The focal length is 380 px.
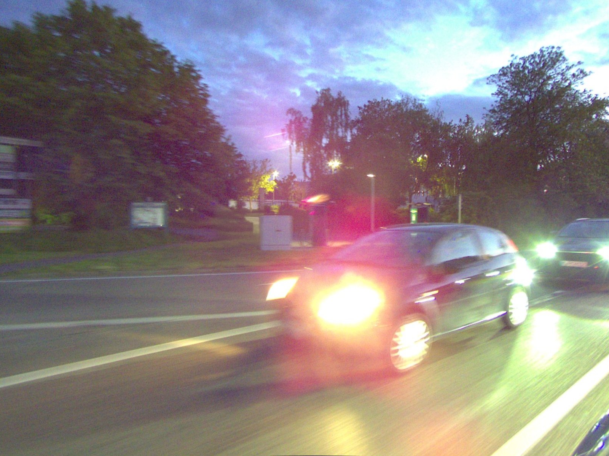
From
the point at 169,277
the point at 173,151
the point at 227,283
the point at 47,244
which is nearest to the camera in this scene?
the point at 227,283

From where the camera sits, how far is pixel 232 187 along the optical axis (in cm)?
4739

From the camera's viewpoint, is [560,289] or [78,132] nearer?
[560,289]

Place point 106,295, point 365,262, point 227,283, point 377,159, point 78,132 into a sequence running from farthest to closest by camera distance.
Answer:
point 377,159
point 78,132
point 227,283
point 106,295
point 365,262

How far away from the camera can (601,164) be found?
3721 centimetres

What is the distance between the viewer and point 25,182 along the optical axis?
2211cm

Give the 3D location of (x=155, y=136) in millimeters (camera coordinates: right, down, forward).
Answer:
(-8481, -5019, 21677)

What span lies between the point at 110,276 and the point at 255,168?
6501 centimetres

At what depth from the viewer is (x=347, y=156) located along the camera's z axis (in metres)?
40.2

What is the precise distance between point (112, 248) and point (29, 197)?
29.1ft

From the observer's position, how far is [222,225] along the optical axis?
78.2ft

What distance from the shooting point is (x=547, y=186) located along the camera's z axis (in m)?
31.1

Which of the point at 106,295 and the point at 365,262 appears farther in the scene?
the point at 106,295

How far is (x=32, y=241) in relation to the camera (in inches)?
659

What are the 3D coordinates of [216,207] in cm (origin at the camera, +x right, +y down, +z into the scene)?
(-872, -200, 3786)

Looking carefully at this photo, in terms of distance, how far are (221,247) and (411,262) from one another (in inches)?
600

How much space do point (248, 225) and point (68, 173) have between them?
9.84 m

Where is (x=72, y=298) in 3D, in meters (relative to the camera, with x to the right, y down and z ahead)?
(-4.54, 1.34, 7.55)

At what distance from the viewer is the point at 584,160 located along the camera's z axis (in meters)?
32.7

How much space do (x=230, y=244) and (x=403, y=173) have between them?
25.1 metres

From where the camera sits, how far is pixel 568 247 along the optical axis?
27.5ft

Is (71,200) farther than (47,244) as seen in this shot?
Yes

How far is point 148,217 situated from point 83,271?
38.8ft
